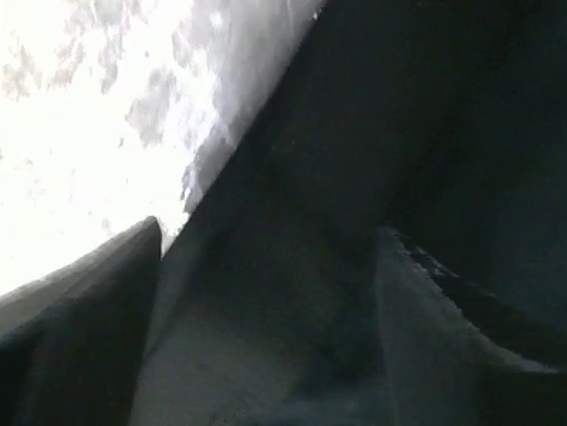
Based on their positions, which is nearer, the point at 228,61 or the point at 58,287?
the point at 58,287

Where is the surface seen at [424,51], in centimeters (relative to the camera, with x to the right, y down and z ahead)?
(3.3, -3.8, 12.7)

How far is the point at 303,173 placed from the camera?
0.144m

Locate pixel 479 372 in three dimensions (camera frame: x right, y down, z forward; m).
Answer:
(0.024, 0.020, 0.070)

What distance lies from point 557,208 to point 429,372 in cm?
6.4

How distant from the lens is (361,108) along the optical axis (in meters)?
0.135

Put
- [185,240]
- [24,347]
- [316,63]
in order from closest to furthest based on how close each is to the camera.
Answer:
1. [24,347]
2. [316,63]
3. [185,240]

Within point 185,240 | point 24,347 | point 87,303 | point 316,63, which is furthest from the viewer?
point 185,240

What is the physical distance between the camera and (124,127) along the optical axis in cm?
15.5

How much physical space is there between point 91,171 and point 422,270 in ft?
0.335

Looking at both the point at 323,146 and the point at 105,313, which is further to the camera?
the point at 323,146

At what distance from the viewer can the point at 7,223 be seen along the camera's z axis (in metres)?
0.177

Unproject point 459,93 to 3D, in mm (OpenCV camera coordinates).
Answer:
(42, -29, 130)

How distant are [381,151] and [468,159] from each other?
0.022 metres

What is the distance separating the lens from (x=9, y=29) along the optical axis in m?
0.149

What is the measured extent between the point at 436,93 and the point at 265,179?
1.93 inches

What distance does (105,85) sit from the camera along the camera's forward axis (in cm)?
15.1

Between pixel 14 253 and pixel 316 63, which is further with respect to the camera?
pixel 14 253

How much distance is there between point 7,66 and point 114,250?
74 millimetres

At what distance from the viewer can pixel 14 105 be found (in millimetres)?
159

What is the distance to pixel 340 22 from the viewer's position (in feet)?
0.422

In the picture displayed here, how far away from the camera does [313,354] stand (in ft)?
0.526

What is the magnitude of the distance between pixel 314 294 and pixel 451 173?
0.048 m
